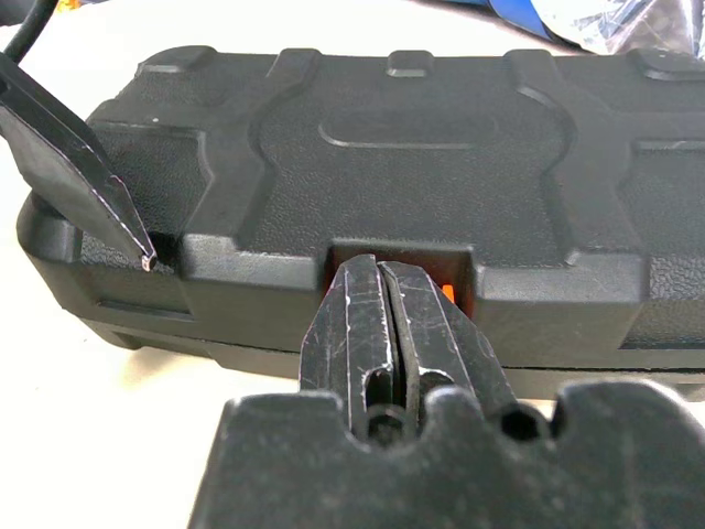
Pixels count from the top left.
The surface at (342, 343) sits 6.5 centimetres from the camera.
The surface at (473, 209) sits 11.3 centimetres from the camera.
The surface at (650, 310) sits 10.3 centimetres from the camera.
The surface at (185, 288) sits 11.4 centimetres from the camera.
The surface at (261, 440) sits 4.6 centimetres from the camera.
The surface at (622, 198) sits 11.5 centimetres from the camera.
The image puts the surface at (51, 107) at a depth of 10.3 centimetres.
